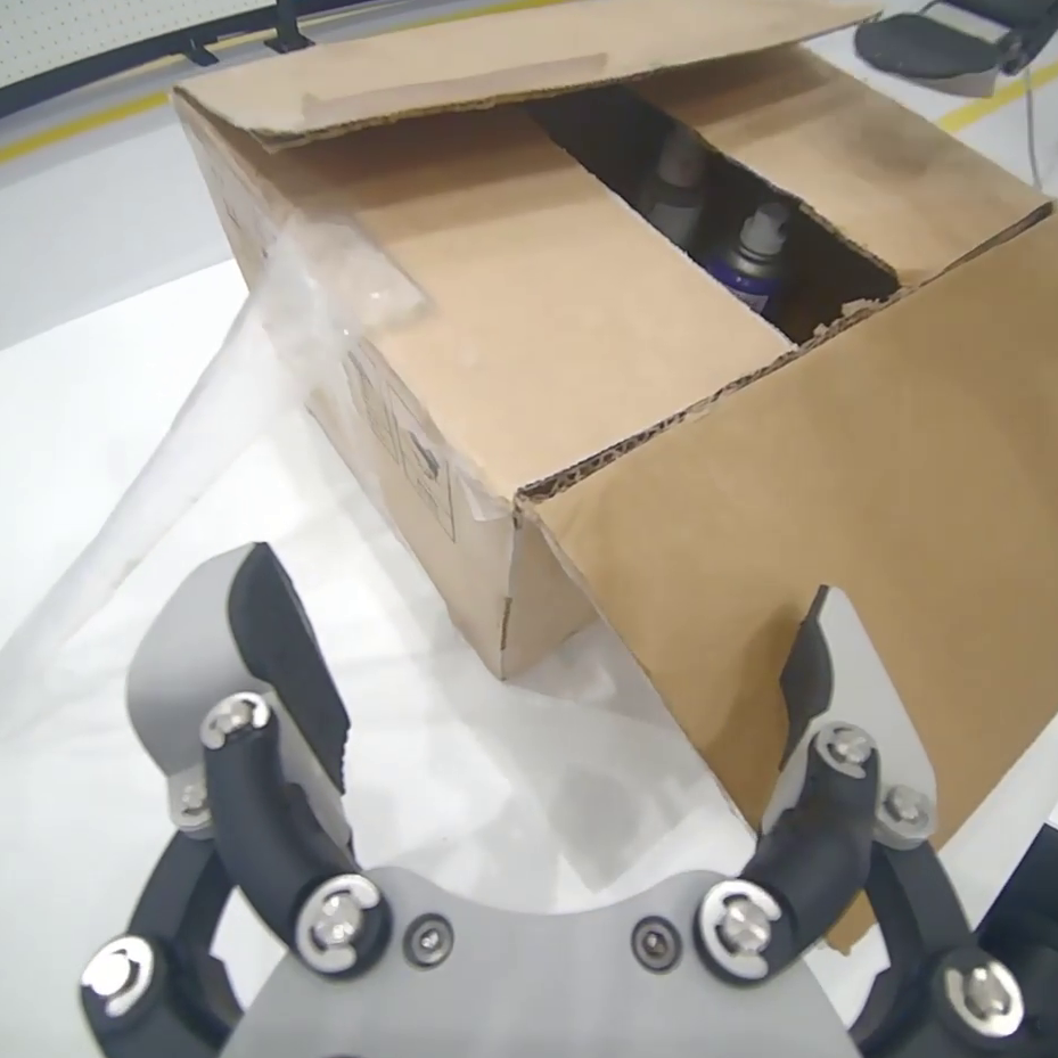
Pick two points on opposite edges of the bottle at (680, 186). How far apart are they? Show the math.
True size: about 3.2 cm
Edge pixels: (649, 174), (703, 195)
Size in the image = sqrt((703 - 649)^2 + (195 - 174)^2) = 58 px
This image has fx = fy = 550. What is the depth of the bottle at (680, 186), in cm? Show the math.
Depth = focal length * true size / size in the image = 550 * 3.2 / 58 = 30.3 cm
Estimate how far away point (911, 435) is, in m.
0.163
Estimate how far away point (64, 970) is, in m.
0.200
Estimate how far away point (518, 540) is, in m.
0.143
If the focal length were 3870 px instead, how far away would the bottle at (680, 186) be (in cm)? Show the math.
Depth = focal length * true size / size in the image = 3870 * 3.2 / 58 = 213.5 cm
